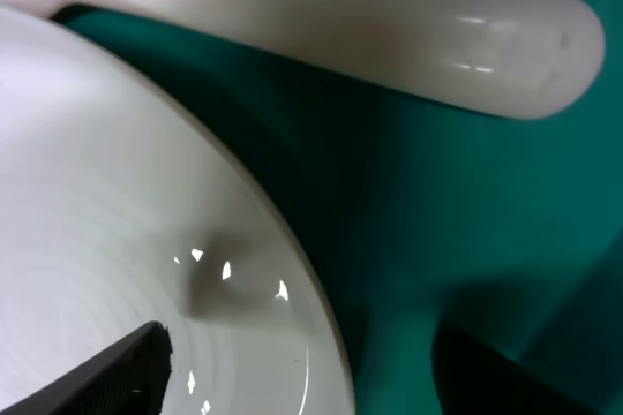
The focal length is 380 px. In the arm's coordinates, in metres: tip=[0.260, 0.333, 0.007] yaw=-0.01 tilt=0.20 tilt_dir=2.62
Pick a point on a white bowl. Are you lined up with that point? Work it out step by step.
White bowl: pixel (91, 188)
Spot straight below the gripper: (302, 331)
Error right in the image ≈ -0.057 m
Error up in the image ≈ 0.036 m
Image right, in the arm's axes = (cos(yaw), sin(yaw)) = (cos(-0.01), sin(-0.01)) = (1.000, -0.010)
Image up, in the arm's axes = (-sin(yaw), cos(yaw)) = (0.010, 1.000)
Move = error right * image right + error up * image up = -0.057 * (1.000, -0.010) + 0.036 * (0.010, 1.000) = (-0.057, 0.037) m
Target = tip + move = (0.260, 0.333) + (-0.057, 0.037) = (0.203, 0.370) m
Distance to move = sqrt((-0.057)^2 + 0.037^2) = 0.068 m
Lined up (within 0.02 m)? 0.068 >= 0.02, so no
